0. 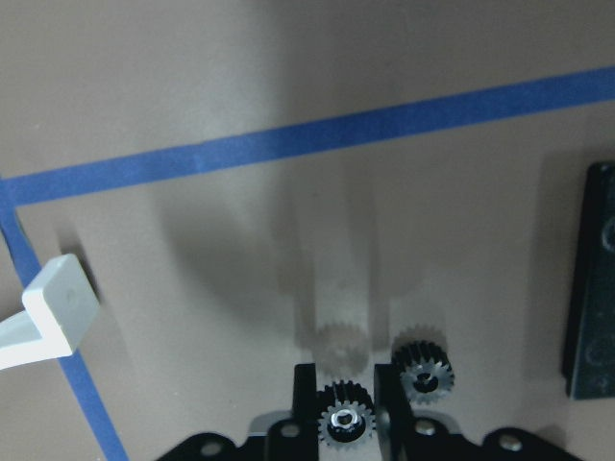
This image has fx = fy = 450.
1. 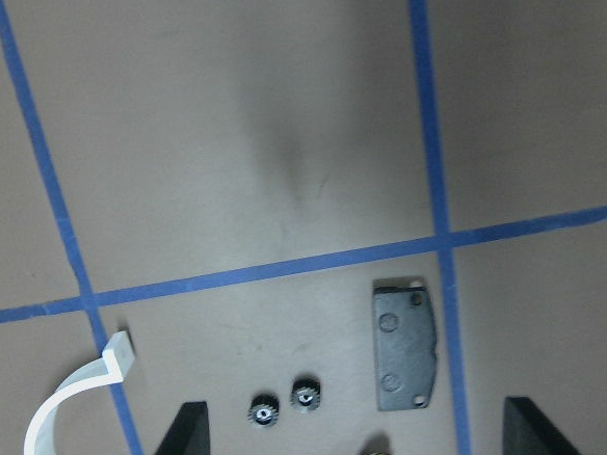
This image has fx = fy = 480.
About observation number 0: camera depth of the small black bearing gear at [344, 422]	16.0 centimetres
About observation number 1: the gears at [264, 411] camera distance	35.8 centimetres
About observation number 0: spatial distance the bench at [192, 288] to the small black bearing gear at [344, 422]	7.3 centimetres
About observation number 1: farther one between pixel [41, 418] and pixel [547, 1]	Pixel [41, 418]
